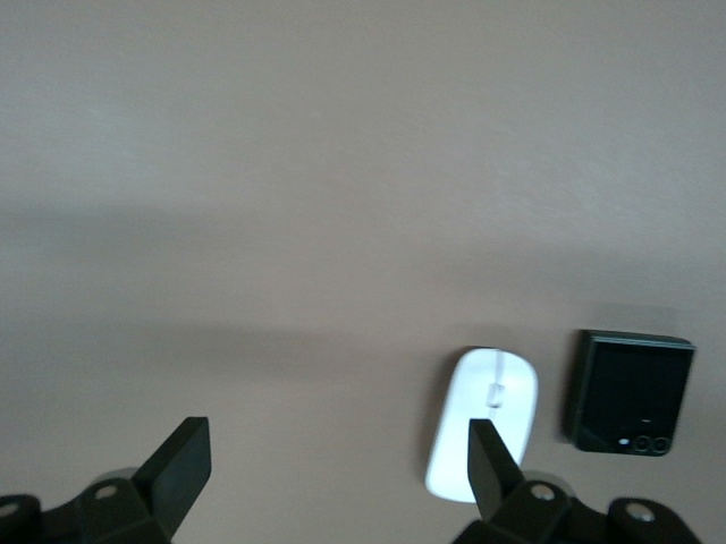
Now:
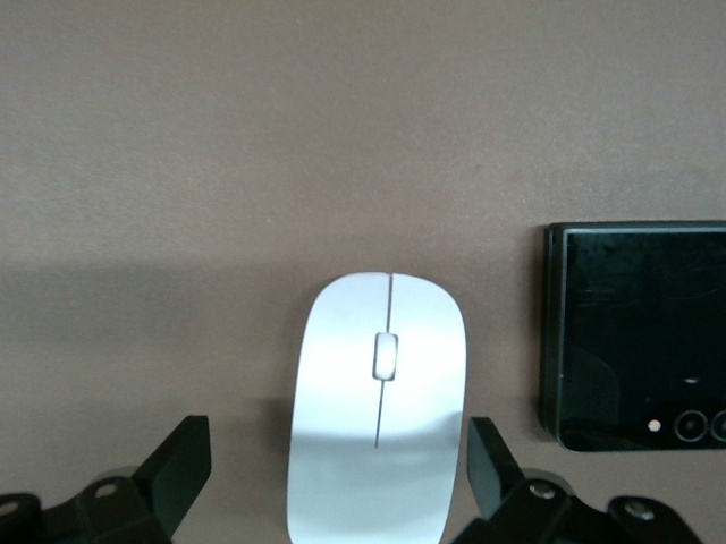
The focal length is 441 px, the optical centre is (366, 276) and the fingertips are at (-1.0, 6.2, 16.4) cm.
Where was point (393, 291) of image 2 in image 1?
[499, 361]
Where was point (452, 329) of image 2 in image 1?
[528, 383]
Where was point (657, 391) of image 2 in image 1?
[627, 424]
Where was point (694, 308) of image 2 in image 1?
[653, 384]
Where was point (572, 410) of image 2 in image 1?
[582, 429]
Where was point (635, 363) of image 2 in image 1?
[619, 409]
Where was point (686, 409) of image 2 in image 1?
[641, 435]
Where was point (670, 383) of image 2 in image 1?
[634, 421]
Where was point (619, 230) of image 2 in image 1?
[622, 341]
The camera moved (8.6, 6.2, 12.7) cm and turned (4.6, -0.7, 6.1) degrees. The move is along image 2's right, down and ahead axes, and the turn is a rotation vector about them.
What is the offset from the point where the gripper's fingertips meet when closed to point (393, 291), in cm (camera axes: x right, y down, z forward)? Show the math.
Match in image 1: (499, 361)
Lens distortion: small
Without the rotation = (499, 361) rotated by (-4.6, 0.7, -6.1) degrees = (518, 383)
Disparity in x = 518 - 393 = 125 px
Pixels from centre = 518 - 366 = 152 px
Depth = (focal length × move right - pixels from centre × move ahead) / disparity = (441 × 8.6 - 152 × 12.7) / 125 = (3792.6 - 1930.4) / 125 = 1862.2 / 125 = 14.9 cm
Right of the camera = (x - centre x) × depth / focal length = (393 - 366) × 14.9 / 441 = 0.9 cm
Down from the camera = (y - centre y) × depth / focal length = (291 - 276) × 14.9 / 441 = 0.5 cm
Offset = (right, down, depth) - fingertips = (0.9, 0.5, 14.9) - (-1.0, 6.2, 16.4) = (1.9, -5.7, -1.5) cm
Would the fingertips close on that exact spot? no
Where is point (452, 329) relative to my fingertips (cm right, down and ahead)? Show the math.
Match in image 1: (528, 383)
Lens distortion: small
Without the rotation = (528, 383) rotated by (-4.6, 0.7, -6.1) degrees = (550, 403)
Disparity in x = 550 - 452 = 98 px
Pixels from centre = 550 - 366 = 184 px
Depth = (focal length × move right - pixels from centre × move ahead) / disparity = (441 × 8.6 - 184 × 12.7) / 98 = (3792.6 - 2336.8) / 98 = 1455.8 / 98 = 14.9 cm
Right of the camera = (x - centre x) × depth / focal length = (452 - 366) × 14.9 / 441 = 2.9 cm
Down from the camera = (y - centre y) × depth / focal length = (329 - 276) × 14.9 / 441 = 1.8 cm
Offset = (right, down, depth) - fingertips = (2.9, 1.8, 14.9) - (-1.0, 6.2, 16.4) = (3.9, -4.4, -1.5) cm
Would the fingertips close on that exact spot? no
